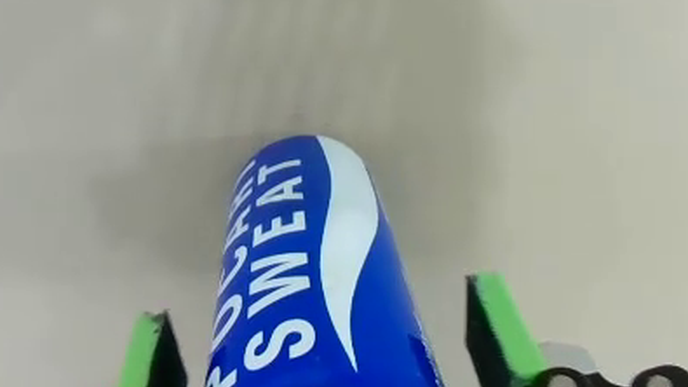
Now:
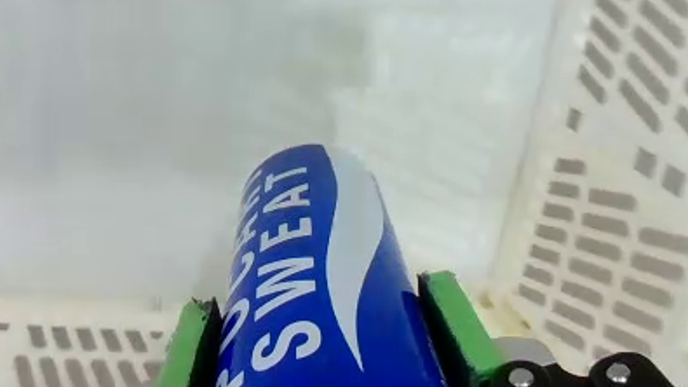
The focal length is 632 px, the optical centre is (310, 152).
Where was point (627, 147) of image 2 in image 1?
out of view
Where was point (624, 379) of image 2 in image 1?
on the gripper
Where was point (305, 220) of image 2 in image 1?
moved
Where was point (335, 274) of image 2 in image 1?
moved
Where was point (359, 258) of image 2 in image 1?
moved
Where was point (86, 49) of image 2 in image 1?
out of view
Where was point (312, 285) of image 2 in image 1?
moved
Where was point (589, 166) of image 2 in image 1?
out of view
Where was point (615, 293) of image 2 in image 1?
out of view
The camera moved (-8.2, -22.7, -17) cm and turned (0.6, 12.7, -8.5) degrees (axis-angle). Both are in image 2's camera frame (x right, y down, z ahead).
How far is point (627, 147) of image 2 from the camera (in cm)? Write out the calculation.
Match in image 1: out of view, so can't triangulate
Depth ≈ 24.0 cm
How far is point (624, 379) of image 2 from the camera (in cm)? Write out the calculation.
Match in image 1: it moves with the camera, so can't triangulate
Depth ≈ 9.5 cm
